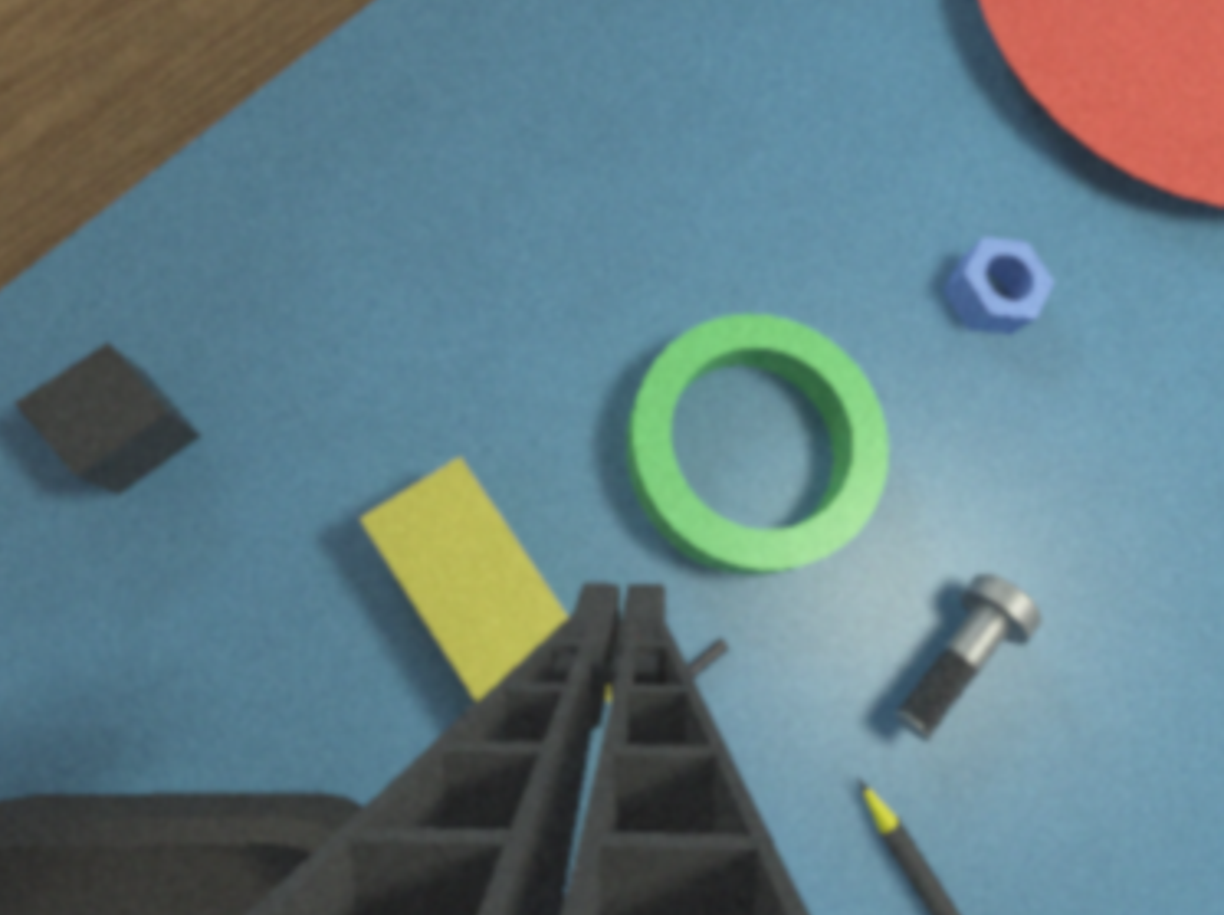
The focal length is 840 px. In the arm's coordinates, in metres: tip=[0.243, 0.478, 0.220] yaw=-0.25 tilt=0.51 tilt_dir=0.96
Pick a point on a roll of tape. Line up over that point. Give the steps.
Roll of tape: at (828, 398)
Where the gripper would land: (565, 638)
Error right in the picture: about 0.107 m
Error up in the picture: about 0.101 m
Picture right, in the arm's axes = (cos(yaw), sin(yaw)) = (cos(-0.25), sin(-0.25)) = (0.969, -0.247)
Picture up, in the arm's axes = (-sin(yaw), cos(yaw)) = (0.247, 0.969)
Move = error right * picture right + error up * picture up = 0.107 * (0.969, -0.247) + 0.101 * (0.247, 0.969) = (0.129, 0.071) m
Goal = tip + move = (0.243, 0.478) + (0.129, 0.071) = (0.372, 0.549) m
Length of the move = sqrt(0.129^2 + 0.071^2) = 0.147 m
Lined up to begin with (within 0.02 m)? 0.147 >= 0.02, so no
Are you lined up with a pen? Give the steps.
Pen: at (943, 910)
Where the gripper would land: (565, 638)
Error right in the picture: about 0.144 m
Error up in the picture: about -0.091 m
Picture right, in the arm's axes = (cos(yaw), sin(yaw)) = (cos(-0.25), sin(-0.25)) = (0.969, -0.247)
Picture up, in the arm's axes = (-sin(yaw), cos(yaw)) = (0.247, 0.969)
Move = error right * picture right + error up * picture up = 0.144 * (0.969, -0.247) + (-0.091) * (0.247, 0.969) = (0.117, -0.124) m
Goal = tip + move = (0.243, 0.478) + (0.117, -0.124) = (0.360, 0.354) m
Length of the move = sqrt(0.117^2 + (-0.124)^2) = 0.170 m
Lined up (within 0.02 m)? 0.170 >= 0.02, so no
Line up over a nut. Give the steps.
Nut: at (1015, 280)
Where the gripper would land: (565, 638)
Error right in the picture: about 0.206 m
Error up in the picture: about 0.168 m
Picture right, in the arm's axes = (cos(yaw), sin(yaw)) = (cos(-0.25), sin(-0.25)) = (0.969, -0.247)
Picture up, in the arm's axes = (-sin(yaw), cos(yaw)) = (0.247, 0.969)
Move = error right * picture right + error up * picture up = 0.206 * (0.969, -0.247) + 0.168 * (0.247, 0.969) = (0.241, 0.112) m
Goal = tip + move = (0.243, 0.478) + (0.241, 0.112) = (0.484, 0.590) m
Length of the move = sqrt(0.241^2 + 0.112^2) = 0.266 m
Lined up to begin with (within 0.02 m)? 0.266 >= 0.02, so no
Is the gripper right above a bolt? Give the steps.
Bolt: at (969, 650)
Where the gripper would land: (565, 638)
Error right in the picture: about 0.157 m
Error up in the picture: about -0.001 m
Picture right, in the arm's axes = (cos(yaw), sin(yaw)) = (cos(-0.25), sin(-0.25)) = (0.969, -0.247)
Picture up, in the arm's axes = (-sin(yaw), cos(yaw)) = (0.247, 0.969)
Move = error right * picture right + error up * picture up = 0.157 * (0.969, -0.247) + (-0.001) * (0.247, 0.969) = (0.152, -0.040) m
Goal = tip + move = (0.243, 0.478) + (0.152, -0.040) = (0.395, 0.438) m
Length of the move = sqrt(0.152^2 + (-0.040)^2) = 0.157 m
Lined up (within 0.02 m)? 0.157 >= 0.02, so no
